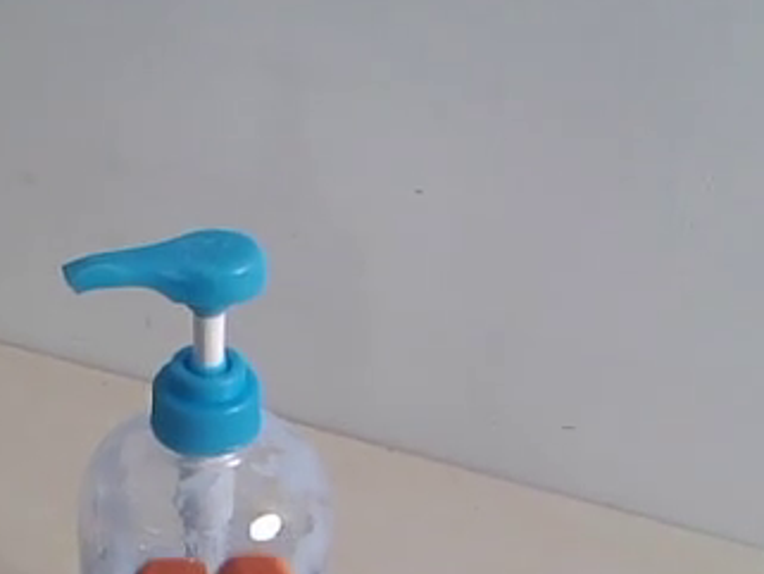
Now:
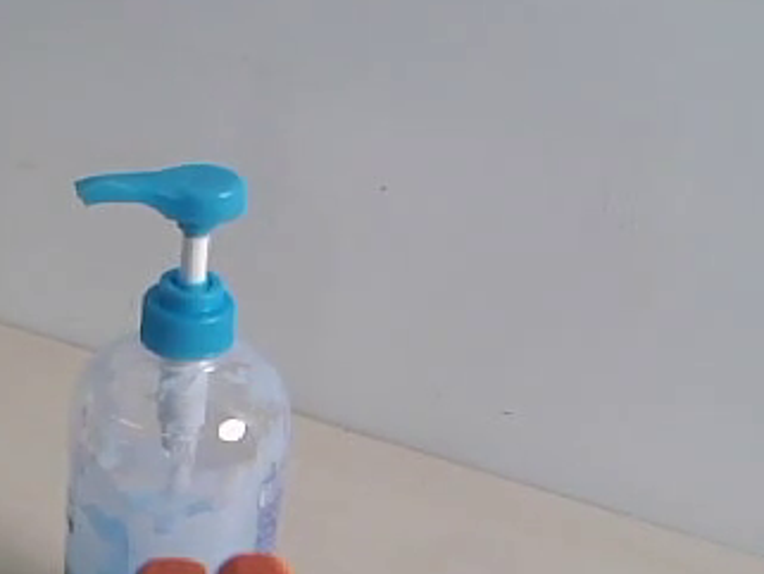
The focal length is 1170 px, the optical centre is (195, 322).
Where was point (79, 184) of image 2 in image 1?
[68, 269]
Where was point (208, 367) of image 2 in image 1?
[233, 461]
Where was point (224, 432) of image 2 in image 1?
[257, 531]
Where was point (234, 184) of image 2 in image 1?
[250, 256]
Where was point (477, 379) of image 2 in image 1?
[526, 393]
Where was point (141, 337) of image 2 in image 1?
[154, 428]
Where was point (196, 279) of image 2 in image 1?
[212, 362]
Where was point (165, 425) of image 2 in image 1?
[187, 529]
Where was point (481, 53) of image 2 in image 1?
[519, 41]
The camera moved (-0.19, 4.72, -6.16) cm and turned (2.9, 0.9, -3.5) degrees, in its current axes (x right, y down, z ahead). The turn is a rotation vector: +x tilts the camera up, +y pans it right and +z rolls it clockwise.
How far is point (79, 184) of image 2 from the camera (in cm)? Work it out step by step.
In image 1: (68, 269)
Lens distortion: small
Without the rotation = (68, 269) rotated by (-2.9, -0.9, 3.5) degrees = (51, 320)
Shift in y = 320 - 184 = 136 px
Pixels from centre = 320 - 322 = -2 px
Depth = (focal length * move down - pixels from centre * move ahead) / shift = (1170 * 4.72 - (-2) * (-6.16)) / 136 = (5522.4 - 12.32) / 136 = 5510.08 / 136 = 40.5 cm
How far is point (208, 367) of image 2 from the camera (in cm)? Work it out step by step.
In image 1: (233, 461)
Lens distortion: small
Without the rotation = (233, 461) rotated by (-2.9, -0.9, 3.5) degrees = (204, 523)
Shift in y = 523 - 367 = 156 px
Pixels from centre = 523 - 322 = 201 px
Depth = (focal length * move down - pixels from centre * move ahead) / shift = (1170 * 4.72 - 201 * (-6.16)) / 156 = (5522.4 - (-1238.16)) / 156 = 6760.56 / 156 = 43.3 cm
